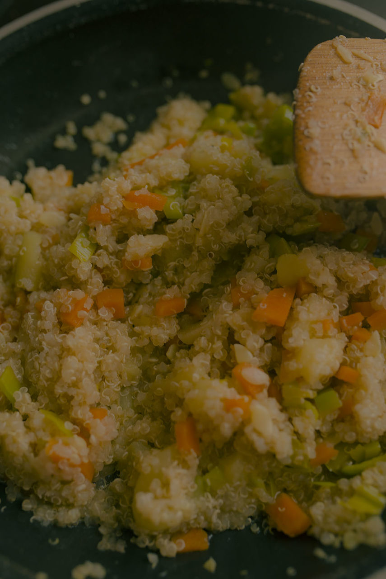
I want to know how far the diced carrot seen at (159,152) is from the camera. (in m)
I'd estimate 0.270 m.
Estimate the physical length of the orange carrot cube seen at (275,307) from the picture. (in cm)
Estimated 1.5 cm.
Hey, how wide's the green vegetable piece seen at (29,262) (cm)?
Just about 0.9 cm.
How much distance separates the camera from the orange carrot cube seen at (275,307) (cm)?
Roughly 22.6 cm.
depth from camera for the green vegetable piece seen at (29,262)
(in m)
Depth: 0.249 m.
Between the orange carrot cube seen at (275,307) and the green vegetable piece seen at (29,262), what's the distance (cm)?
About 8.4 cm, straight-line.
